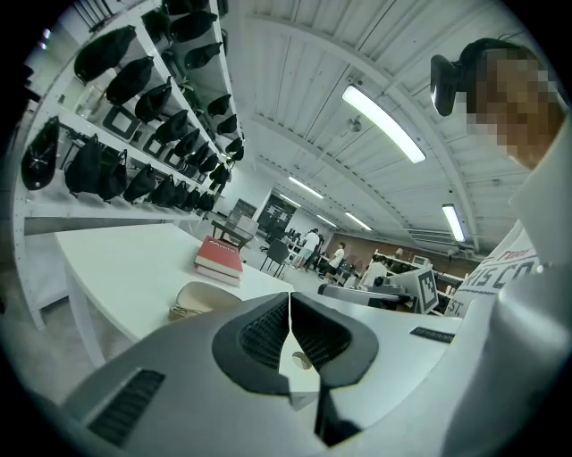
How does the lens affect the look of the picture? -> It is a wide fisheye view, with curved lines and dark corners.
Which one is more distant from the lens: the case at pixel x=203, y=297 or pixel x=228, y=215? -> Pixel x=228, y=215.
How far does the camera sit from the red book at pixel x=220, y=258? In m, please. Round it. -> 0.5 m.
How much further from the lens than pixel x=319, y=122 is pixel x=312, y=147? In m, please. Round it. -> 0.6 m.
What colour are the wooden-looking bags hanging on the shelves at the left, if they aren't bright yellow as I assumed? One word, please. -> Black
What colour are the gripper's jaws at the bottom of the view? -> Black
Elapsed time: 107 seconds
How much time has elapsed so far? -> 107 seconds
Quick sanity check: pixel x=329, y=162 more than 5 m out from the camera? -> No.
